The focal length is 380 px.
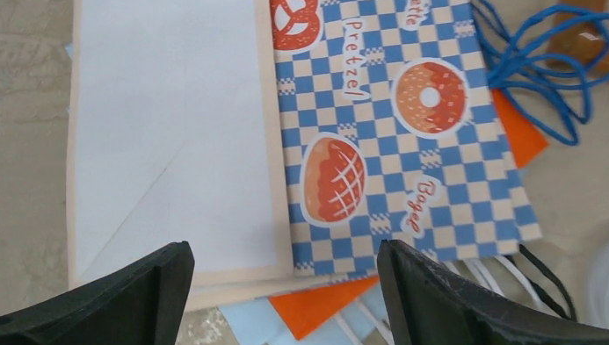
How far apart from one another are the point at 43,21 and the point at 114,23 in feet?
0.243

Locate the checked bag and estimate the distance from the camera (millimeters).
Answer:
[385,119], 234 millimeters

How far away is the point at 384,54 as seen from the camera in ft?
0.794

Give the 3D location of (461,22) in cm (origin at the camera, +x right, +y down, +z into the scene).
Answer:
(10.0, -9.6, 24.2)

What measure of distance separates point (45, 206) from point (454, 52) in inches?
11.73

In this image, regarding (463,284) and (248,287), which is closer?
(463,284)

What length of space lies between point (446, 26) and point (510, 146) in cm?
8.7

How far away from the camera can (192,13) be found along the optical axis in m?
0.268

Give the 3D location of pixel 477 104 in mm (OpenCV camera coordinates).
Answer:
(105, -41, 229)

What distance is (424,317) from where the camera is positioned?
0.324 feet

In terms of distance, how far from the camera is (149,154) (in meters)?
0.252

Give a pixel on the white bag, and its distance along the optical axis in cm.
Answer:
[175, 119], 25.3 cm

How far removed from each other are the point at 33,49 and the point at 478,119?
12.95 inches

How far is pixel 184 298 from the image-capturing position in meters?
0.139

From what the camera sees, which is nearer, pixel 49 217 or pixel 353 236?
pixel 353 236

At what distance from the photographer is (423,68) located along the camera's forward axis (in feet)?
0.781

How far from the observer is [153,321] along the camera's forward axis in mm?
109

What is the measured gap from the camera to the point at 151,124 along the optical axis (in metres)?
0.255

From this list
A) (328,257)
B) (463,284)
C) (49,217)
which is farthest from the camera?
(49,217)
